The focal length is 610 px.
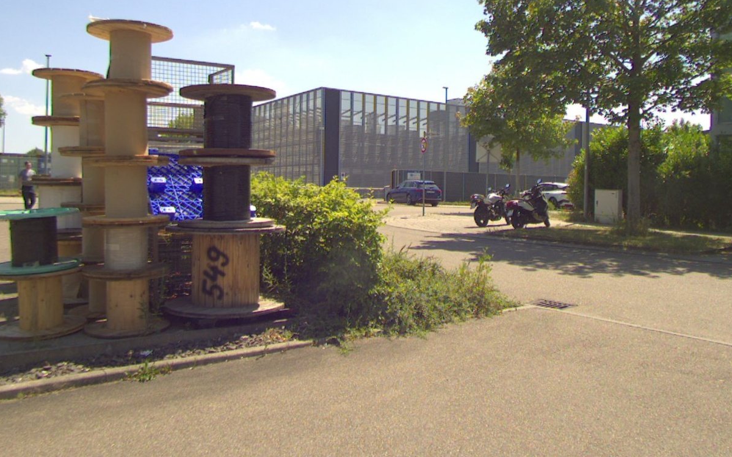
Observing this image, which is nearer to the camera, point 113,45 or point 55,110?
point 113,45

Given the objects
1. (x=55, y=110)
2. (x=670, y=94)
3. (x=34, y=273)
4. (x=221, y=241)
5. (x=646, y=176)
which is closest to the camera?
(x=34, y=273)

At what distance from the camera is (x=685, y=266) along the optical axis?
11199 mm

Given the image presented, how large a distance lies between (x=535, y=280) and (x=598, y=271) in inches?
65.2

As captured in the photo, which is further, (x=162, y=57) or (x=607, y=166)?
(x=607, y=166)

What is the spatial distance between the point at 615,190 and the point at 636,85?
258 inches

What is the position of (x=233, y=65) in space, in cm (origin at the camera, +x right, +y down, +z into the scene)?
(-173, -205, 773)

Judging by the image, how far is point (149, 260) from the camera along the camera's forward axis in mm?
6835

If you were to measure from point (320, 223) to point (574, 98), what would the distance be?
1147 cm

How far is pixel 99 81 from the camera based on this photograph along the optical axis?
17.4 feet

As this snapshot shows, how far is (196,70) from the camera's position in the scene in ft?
24.5

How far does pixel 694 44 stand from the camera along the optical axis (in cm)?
1478

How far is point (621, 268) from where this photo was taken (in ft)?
35.5

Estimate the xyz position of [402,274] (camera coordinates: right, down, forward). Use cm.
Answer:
(44, 53, 744)

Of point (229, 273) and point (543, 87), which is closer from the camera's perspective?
point (229, 273)

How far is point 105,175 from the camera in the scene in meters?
5.70

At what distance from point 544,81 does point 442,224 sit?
5.45 m

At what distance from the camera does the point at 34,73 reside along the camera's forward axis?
6.87m

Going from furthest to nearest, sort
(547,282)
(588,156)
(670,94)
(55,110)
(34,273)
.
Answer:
(588,156) > (670,94) > (547,282) > (55,110) > (34,273)

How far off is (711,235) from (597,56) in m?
5.60

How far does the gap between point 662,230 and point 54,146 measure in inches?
590

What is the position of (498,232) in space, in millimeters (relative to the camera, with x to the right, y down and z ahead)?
(3451, 75, 16063)

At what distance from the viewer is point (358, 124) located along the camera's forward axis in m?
52.0
